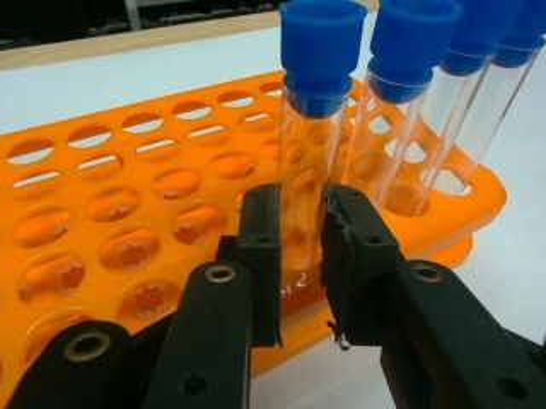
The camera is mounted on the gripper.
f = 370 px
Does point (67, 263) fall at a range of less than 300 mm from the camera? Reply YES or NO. YES
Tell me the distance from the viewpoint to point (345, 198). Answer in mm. Maybe 90 mm.
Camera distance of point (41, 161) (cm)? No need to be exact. About 14 cm.
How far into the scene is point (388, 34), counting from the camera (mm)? Roughly 63 mm.
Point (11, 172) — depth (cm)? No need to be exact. Looks like 14 cm.
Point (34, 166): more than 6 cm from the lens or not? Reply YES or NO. YES
